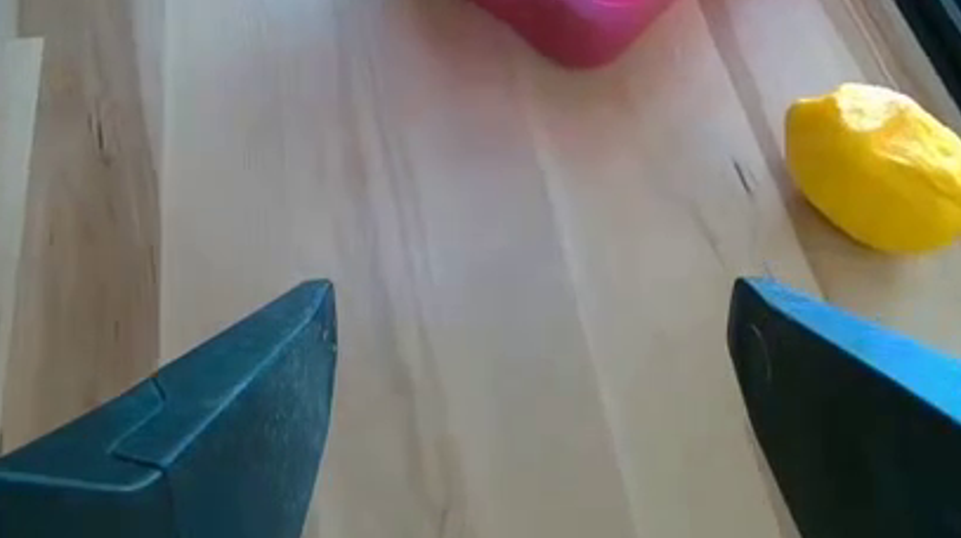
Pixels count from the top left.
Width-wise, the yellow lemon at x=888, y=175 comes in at 0.046m.
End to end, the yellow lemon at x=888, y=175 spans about 0.066m.
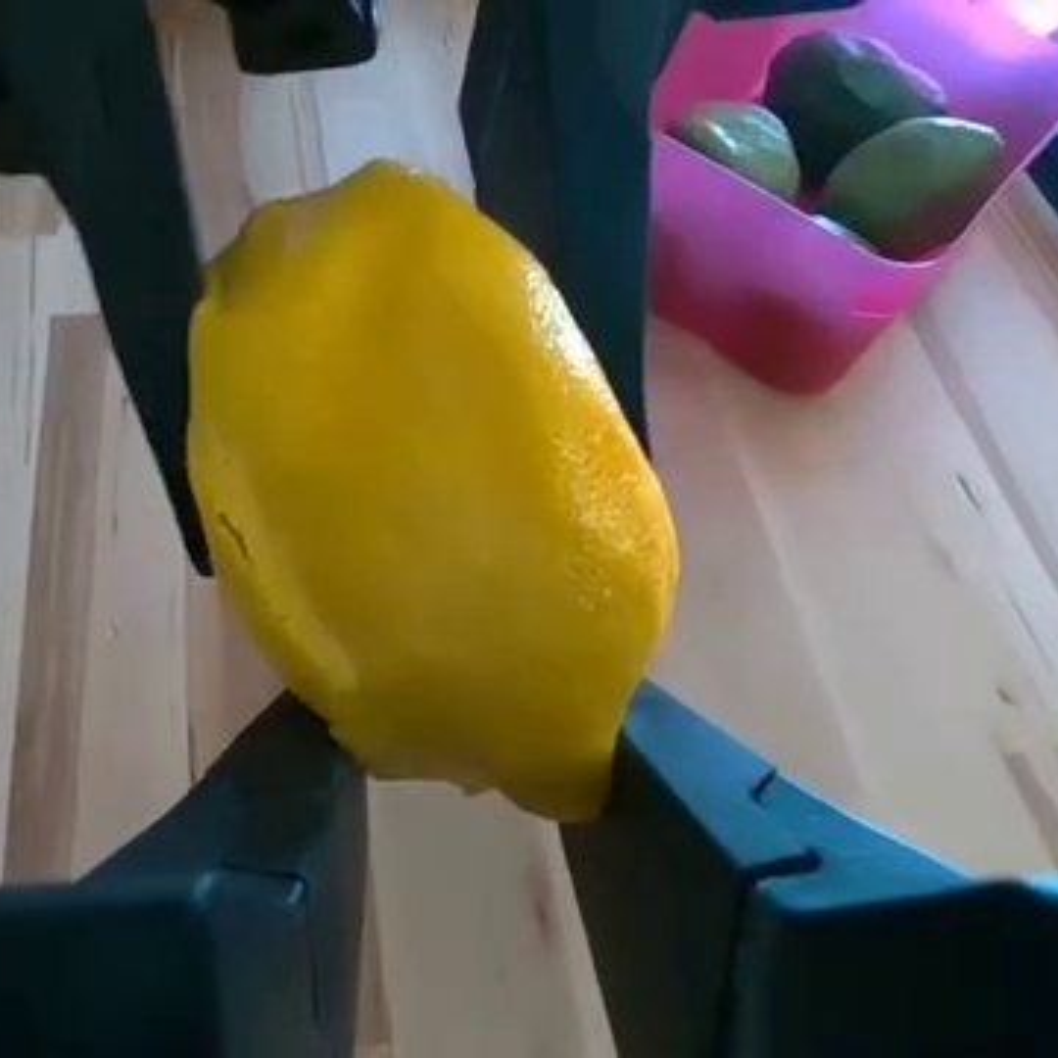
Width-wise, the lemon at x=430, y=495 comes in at 0.037m.
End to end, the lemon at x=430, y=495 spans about 0.066m.
